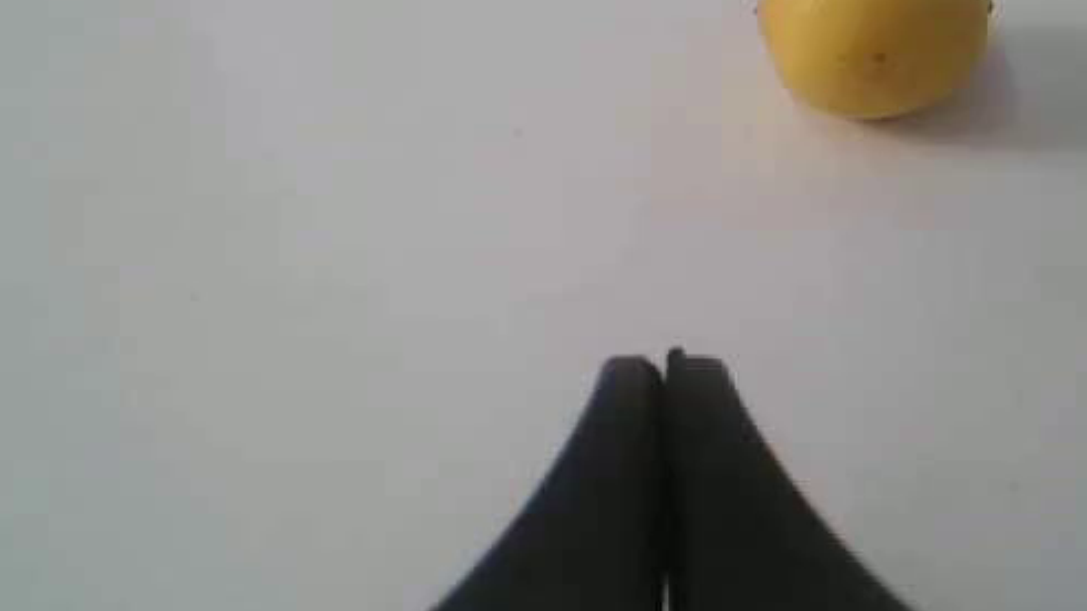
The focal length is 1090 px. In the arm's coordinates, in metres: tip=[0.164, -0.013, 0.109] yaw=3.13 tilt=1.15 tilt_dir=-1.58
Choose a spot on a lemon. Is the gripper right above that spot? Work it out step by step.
Lemon: at (873, 16)
Spot straight below the gripper: below the picture
Error right in the picture ≈ 0.057 m
Error up in the picture ≈ 0.160 m
Picture right, in the arm's axes = (cos(yaw), sin(yaw)) = (cos(3.13), sin(3.13)) = (-1.000, 0.012)
Picture up, in the arm's axes = (-sin(yaw), cos(yaw)) = (-0.012, -1.000)
Move = error right · picture right + error up · picture up = 0.057 · (-1.000, 0.012) + 0.160 · (-0.012, -1.000) = (-0.059, -0.159) m
Target = tip + move = (0.164, -0.013) + (-0.059, -0.159) = (0.105, -0.172) m
Length of the move = √((-0.059)² + (-0.159)²) = 0.170 m
Lined up (within 0.02 m)? 0.170 ≥ 0.02, so no
